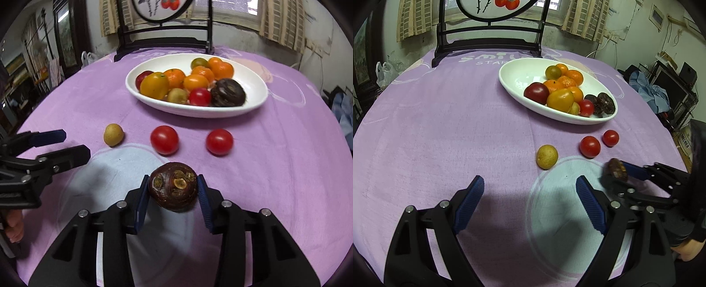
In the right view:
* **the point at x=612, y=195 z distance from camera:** 14.3 cm
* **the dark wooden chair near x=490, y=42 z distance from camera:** 34.9 cm
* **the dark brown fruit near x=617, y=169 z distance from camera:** 14.6 cm
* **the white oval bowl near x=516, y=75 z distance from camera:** 27.4 cm
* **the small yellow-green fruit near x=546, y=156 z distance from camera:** 14.8 cm
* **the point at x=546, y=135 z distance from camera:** 19.2 cm
